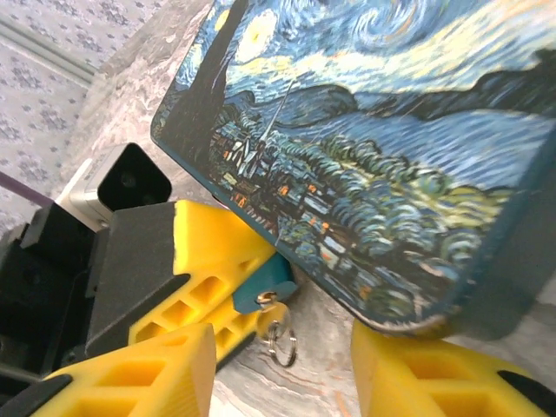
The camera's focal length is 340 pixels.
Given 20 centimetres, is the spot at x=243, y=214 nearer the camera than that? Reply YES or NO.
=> YES.
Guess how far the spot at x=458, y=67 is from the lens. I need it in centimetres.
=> 7.1 centimetres.
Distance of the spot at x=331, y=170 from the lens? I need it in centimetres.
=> 8.7 centimetres.
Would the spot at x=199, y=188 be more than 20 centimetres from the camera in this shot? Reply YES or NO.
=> YES.
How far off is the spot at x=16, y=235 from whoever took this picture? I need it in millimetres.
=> 131 millimetres.
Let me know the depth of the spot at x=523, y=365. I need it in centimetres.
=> 10.7 centimetres.
